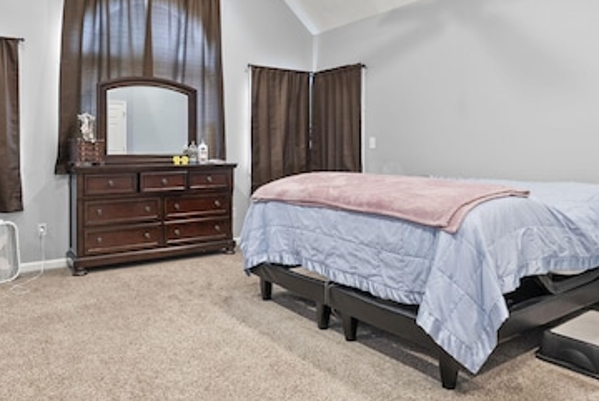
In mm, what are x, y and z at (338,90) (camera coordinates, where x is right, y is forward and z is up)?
(486, 6121, 1379)

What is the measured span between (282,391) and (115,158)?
3400 millimetres

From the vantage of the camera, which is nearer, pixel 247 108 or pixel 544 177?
pixel 544 177

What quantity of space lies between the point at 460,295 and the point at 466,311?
0.25ft

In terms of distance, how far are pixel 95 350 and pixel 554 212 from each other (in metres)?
2.71

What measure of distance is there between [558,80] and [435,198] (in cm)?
216

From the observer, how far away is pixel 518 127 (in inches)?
170

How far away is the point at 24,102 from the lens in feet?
14.9

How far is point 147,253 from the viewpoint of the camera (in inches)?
191

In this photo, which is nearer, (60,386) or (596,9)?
(60,386)

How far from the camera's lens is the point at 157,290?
4062 millimetres

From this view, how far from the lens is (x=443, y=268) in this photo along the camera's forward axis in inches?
95.4

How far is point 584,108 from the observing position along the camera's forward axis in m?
3.83

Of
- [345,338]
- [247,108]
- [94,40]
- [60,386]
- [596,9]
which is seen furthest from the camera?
[247,108]

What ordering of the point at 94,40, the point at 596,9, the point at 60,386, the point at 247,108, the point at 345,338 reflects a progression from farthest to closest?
1. the point at 247,108
2. the point at 94,40
3. the point at 596,9
4. the point at 345,338
5. the point at 60,386

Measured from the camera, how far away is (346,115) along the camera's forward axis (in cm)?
603

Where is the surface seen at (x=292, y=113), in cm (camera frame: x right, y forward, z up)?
(-10, 631, 112)

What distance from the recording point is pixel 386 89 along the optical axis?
18.3 ft

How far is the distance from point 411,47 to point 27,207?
13.6ft

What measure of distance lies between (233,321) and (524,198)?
76.4 inches

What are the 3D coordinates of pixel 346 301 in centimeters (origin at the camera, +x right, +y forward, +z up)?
(28, 301, -58)

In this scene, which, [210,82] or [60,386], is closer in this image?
[60,386]

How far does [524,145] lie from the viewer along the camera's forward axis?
169 inches
